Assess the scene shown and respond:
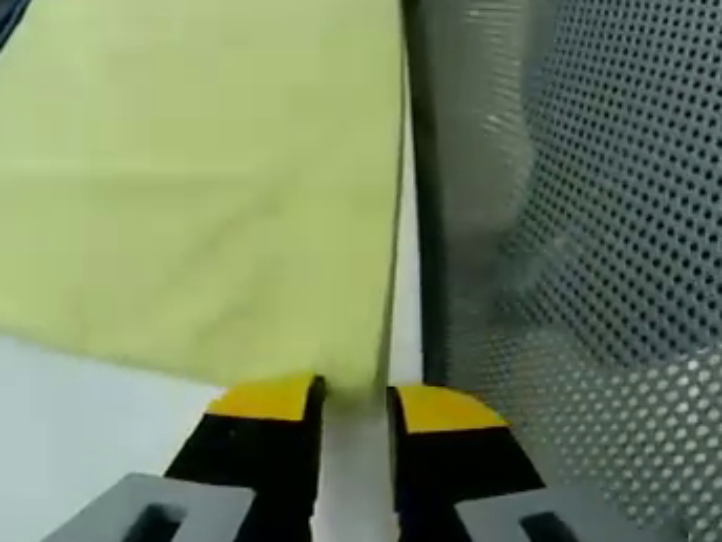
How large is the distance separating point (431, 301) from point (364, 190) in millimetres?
47

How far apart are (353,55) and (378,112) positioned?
0.032m

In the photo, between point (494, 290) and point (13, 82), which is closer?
point (494, 290)

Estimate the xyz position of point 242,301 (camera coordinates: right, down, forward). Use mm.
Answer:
(-40, 11, 149)

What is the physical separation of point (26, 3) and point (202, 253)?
25.5cm

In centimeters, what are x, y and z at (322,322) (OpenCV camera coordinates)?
(-1.3, 1.7, 14.6)

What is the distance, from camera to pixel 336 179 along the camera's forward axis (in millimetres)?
159

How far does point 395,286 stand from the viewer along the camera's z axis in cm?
15.0

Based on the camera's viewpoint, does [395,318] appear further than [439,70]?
No

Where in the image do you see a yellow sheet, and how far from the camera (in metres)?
(185, 122), 0.168 metres

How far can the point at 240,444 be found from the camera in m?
0.087

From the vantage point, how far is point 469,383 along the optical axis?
0.145m

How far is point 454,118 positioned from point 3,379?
0.224 metres

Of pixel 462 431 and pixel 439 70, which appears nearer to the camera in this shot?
pixel 462 431

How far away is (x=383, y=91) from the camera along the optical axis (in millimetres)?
168

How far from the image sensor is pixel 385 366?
0.467 feet

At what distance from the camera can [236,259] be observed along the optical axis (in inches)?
6.00

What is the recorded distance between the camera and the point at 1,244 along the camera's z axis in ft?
0.515
